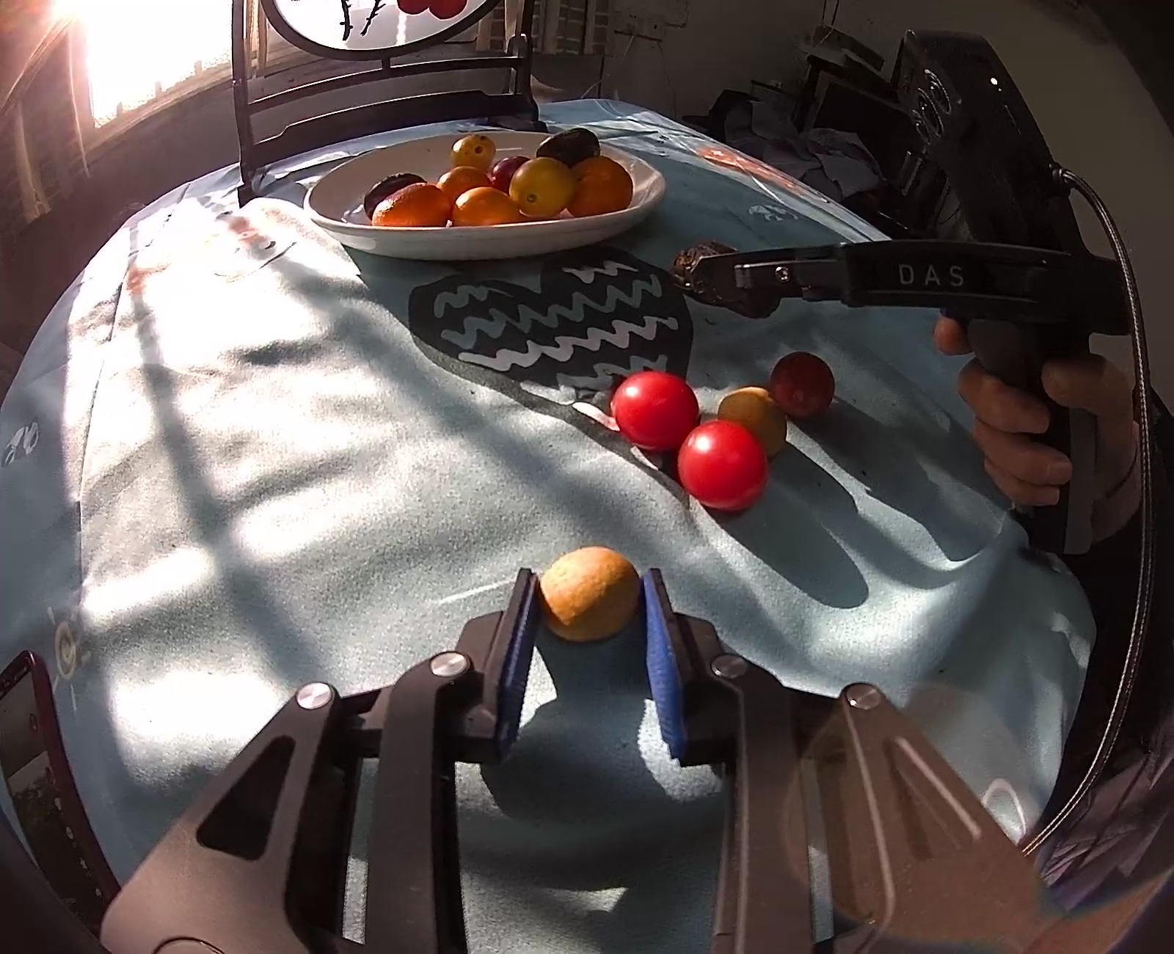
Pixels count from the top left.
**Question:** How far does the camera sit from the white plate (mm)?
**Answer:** Close to 249 millimeters.

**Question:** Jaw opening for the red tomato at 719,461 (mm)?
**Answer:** 31 millimeters wide.

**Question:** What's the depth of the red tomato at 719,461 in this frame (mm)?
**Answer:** That's 139 millimeters.

